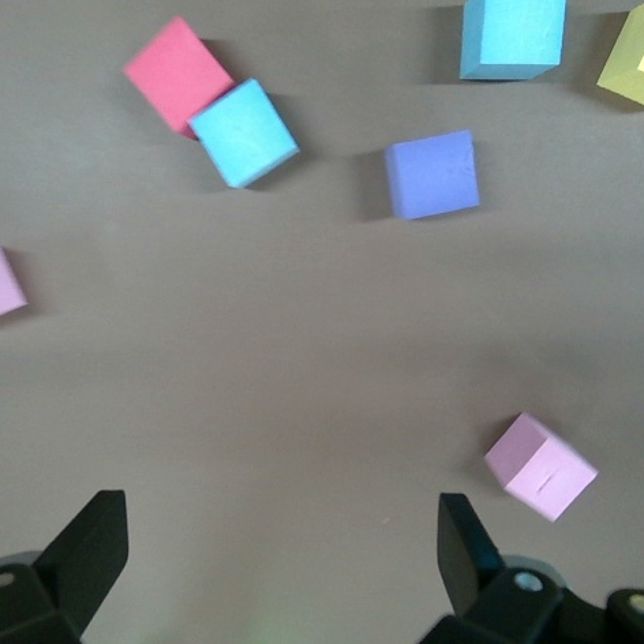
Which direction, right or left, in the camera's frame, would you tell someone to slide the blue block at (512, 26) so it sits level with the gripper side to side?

left

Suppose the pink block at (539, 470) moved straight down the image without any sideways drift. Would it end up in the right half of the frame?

yes

